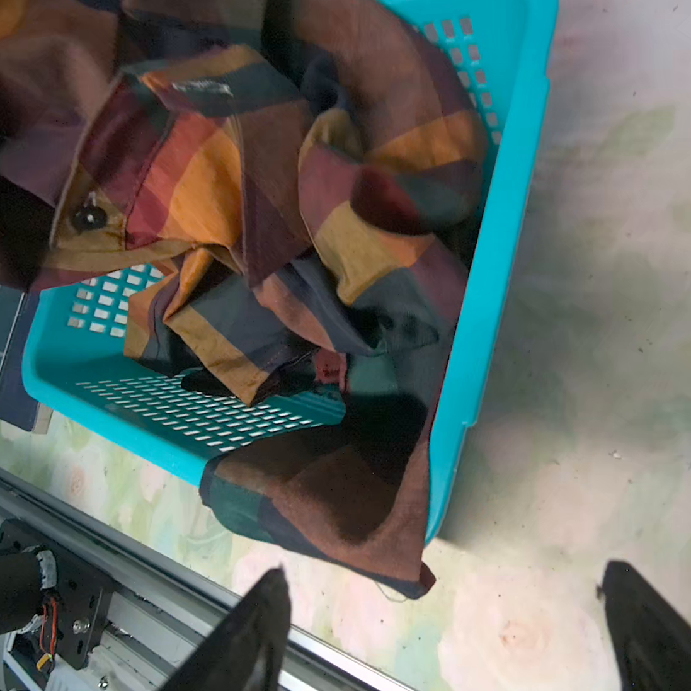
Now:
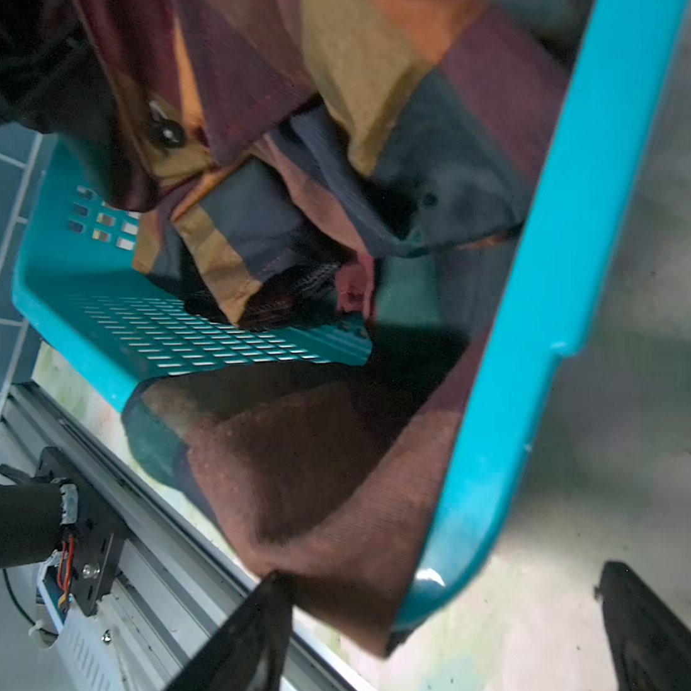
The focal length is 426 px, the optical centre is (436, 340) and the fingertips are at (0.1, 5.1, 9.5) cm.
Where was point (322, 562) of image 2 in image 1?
[382, 545]
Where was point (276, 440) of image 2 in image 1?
[329, 485]
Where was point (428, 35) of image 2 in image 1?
[405, 255]
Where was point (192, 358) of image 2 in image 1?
[225, 435]
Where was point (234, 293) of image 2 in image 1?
[245, 381]
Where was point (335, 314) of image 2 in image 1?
[313, 384]
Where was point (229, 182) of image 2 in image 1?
[218, 289]
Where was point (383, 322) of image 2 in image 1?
[356, 392]
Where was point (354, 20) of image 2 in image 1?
[365, 240]
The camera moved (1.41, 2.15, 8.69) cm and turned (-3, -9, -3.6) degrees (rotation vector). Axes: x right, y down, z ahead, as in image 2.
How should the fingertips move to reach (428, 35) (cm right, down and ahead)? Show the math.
In image 1: (405, 255)
Lens distortion: small
With the camera's turn undone = (405, 255) rotated by (3, 9, 3.6) degrees = (478, 232)
Shift in y = 232 - 35 = 197 px
Pixels from centre = 232 - 340 = -108 px
Depth = (focal length * move down - pixels from centre * move ahead) / shift = (426 * 2.15 - (-108) * 8.69) / 197 = (915.9 - (-938.52)) / 197 = 1854.42 / 197 = 9.4 cm
Right of the camera ~ -0.2 cm
Down from the camera ~ -6.3 cm
From the fingertips = (right, down, depth) - fingertips = (-0.2, -6.3, 9.4) - (0.1, 5.1, 9.5) = (-0.3, -11.4, -0.1) cm
Between the fingers? no
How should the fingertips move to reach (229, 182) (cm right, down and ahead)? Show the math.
In image 1: (218, 289)
Lens distortion: small, but non-square pixels can throw off triangulation
Depth ~ 19.0 cm
Right of the camera ~ -9.3 cm
Down from the camera ~ -6.6 cm
From the fingertips = (right, down, depth) - fingertips = (-9.3, -6.6, 19.0) - (0.1, 5.1, 9.5) = (-9.4, -11.7, 9.5) cm
Between the fingers? no
